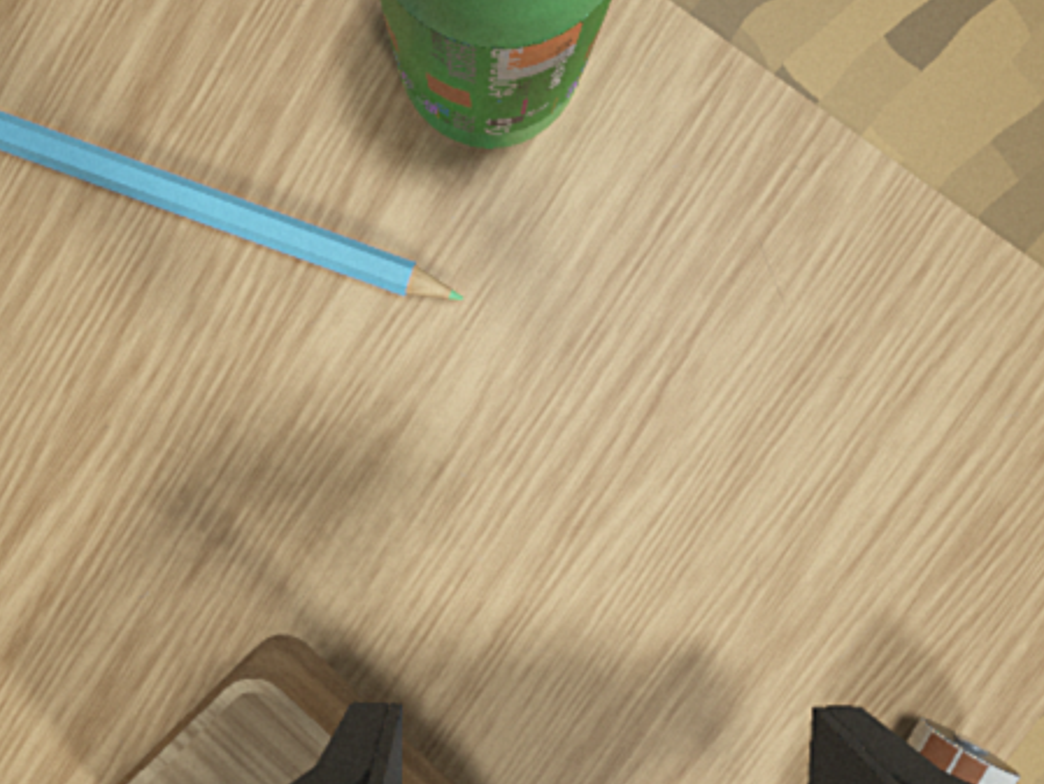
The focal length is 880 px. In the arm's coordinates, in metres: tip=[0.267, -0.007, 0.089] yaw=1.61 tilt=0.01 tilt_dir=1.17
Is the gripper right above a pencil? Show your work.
Pencil: pixel (170, 191)
Spot straight below the gripper: (566, 631)
Error right in the picture ≈ -0.102 m
Error up in the picture ≈ 0.115 m
Picture right, in the arm's axes = (cos(yaw), sin(yaw)) = (cos(1.61), sin(1.61)) = (-0.039, 0.999)
Picture up, in the arm's axes = (-sin(yaw), cos(yaw)) = (-0.999, -0.039)
Move = error right · picture right + error up · picture up = -0.102 · (-0.039, 0.999) + 0.115 · (-0.999, -0.039) = (-0.111, -0.106) m
New position = tip + move = (0.267, -0.007) + (-0.111, -0.106) = (0.156, -0.113) m
Distance to move = √((-0.111)² + (-0.106)²) = 0.153 m
Lined up (within 0.02 m)? 0.153 ≥ 0.02, so no
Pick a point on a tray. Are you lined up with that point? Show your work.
Tray: pixel (263, 761)
Spot straight below the gripper: (566, 631)
Error right in the picture ≈ -0.083 m
Error up in the picture ≈ -0.036 m
Picture right, in the arm's axes = (cos(yaw), sin(yaw)) = (cos(1.61), sin(1.61)) = (-0.039, 0.999)
Picture up, in the arm's axes = (-sin(yaw), cos(yaw)) = (-0.999, -0.039)
Move = error right · picture right + error up · picture up = -0.083 · (-0.039, 0.999) + (-0.036) · (-0.999, -0.039) = (0.039, -0.082) m
New position = tip + move = (0.267, -0.007) + (0.039, -0.082) = (0.306, -0.089) m
Distance to move = √(0.039² + (-0.082)²) = 0.091 m
Lined up (within 0.02 m)? 0.091 ≥ 0.02, so no
